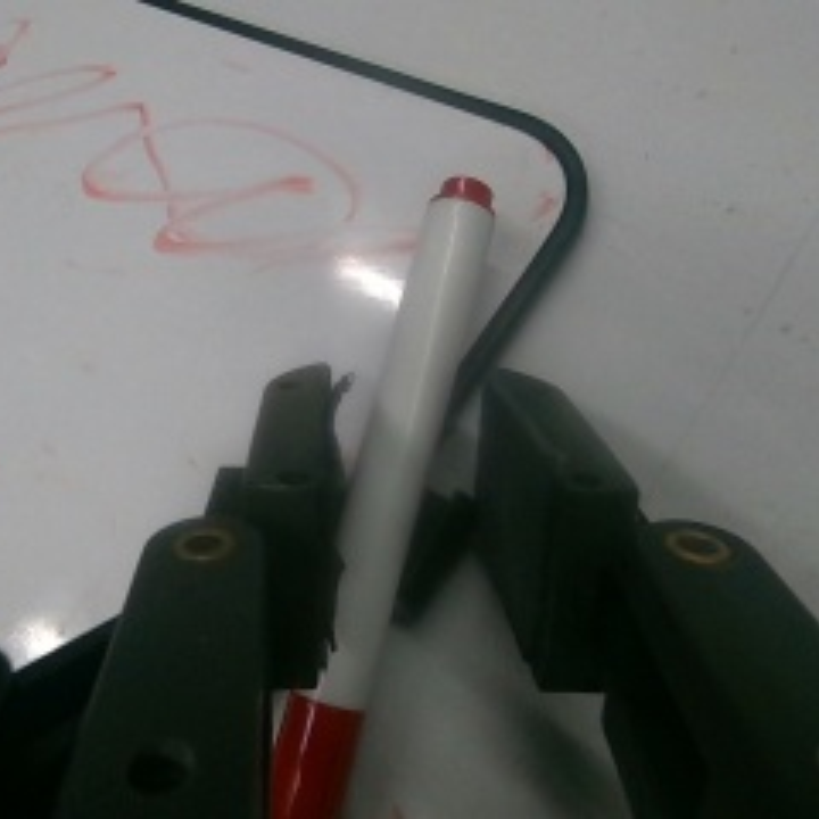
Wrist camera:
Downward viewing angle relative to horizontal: 65°
